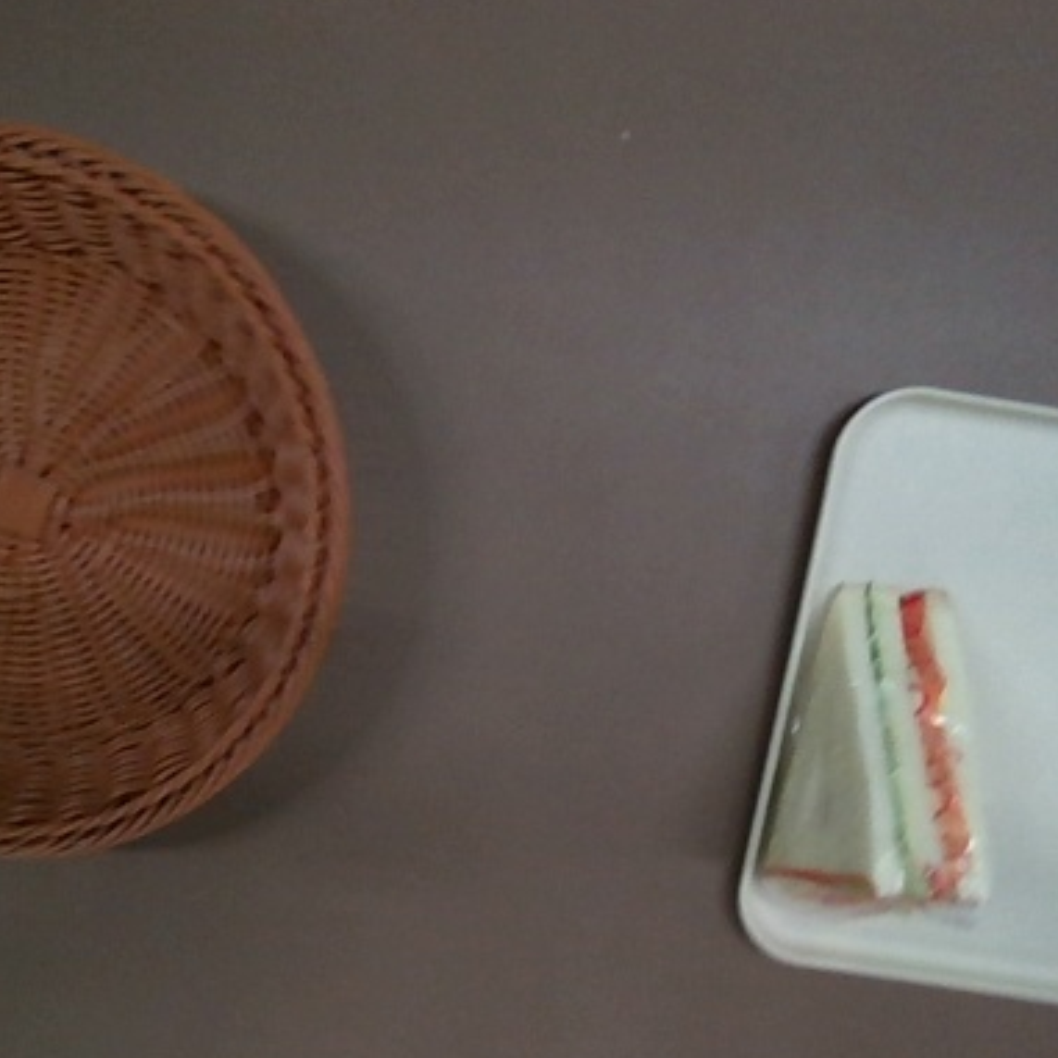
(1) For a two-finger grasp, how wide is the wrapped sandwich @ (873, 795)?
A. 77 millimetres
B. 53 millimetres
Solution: A.
